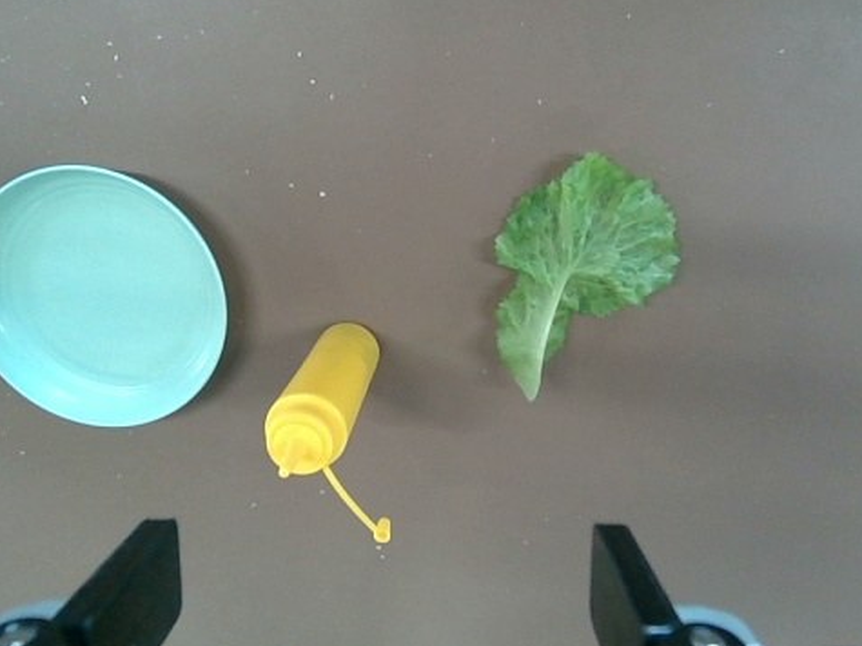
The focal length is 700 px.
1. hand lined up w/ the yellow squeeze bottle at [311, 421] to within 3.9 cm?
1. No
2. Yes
1
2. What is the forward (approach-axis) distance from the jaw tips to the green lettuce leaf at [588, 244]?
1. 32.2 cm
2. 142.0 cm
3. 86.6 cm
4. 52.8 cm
1
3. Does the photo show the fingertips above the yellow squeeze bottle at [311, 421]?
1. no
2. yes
1
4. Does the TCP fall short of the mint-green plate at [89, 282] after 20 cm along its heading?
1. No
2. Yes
2
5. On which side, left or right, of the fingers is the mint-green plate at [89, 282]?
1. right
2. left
2
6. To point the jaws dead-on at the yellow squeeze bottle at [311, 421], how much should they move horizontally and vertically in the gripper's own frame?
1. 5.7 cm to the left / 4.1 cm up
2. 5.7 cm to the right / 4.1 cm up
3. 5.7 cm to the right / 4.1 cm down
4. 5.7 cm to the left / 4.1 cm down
4
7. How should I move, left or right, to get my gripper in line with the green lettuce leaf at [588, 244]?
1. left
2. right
2
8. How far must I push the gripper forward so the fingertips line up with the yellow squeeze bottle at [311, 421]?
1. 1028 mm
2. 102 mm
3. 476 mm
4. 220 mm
4
